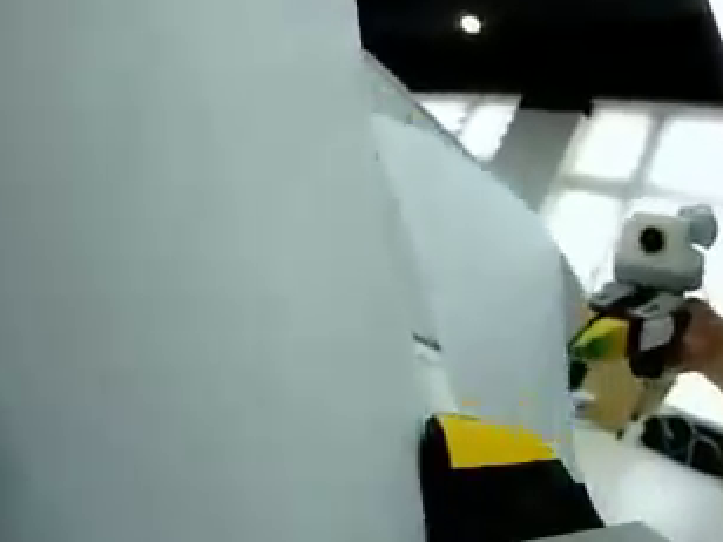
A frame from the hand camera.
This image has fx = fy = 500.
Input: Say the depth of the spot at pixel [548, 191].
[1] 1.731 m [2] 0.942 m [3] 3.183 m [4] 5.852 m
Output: 3
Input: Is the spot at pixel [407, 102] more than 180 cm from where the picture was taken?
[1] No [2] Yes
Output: 1
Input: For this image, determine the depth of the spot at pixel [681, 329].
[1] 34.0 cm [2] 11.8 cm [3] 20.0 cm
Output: 1
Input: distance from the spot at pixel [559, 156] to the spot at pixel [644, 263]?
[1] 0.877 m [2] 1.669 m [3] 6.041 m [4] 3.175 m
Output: 4
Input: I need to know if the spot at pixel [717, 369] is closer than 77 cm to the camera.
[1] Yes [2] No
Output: 1
